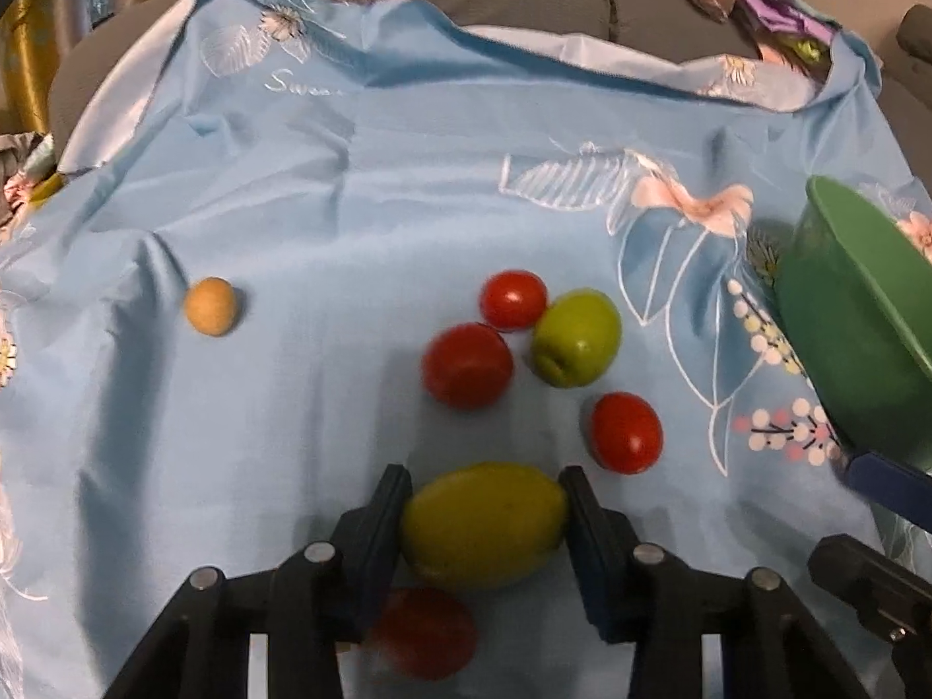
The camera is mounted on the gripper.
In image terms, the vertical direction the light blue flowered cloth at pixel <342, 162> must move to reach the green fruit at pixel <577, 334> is down.
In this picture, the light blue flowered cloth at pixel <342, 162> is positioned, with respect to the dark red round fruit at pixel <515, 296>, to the left.
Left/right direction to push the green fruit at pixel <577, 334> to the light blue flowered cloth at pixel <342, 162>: left.
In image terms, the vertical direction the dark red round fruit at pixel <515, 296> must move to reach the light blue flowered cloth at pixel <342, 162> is up.
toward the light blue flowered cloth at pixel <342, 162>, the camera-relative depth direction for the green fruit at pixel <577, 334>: farther
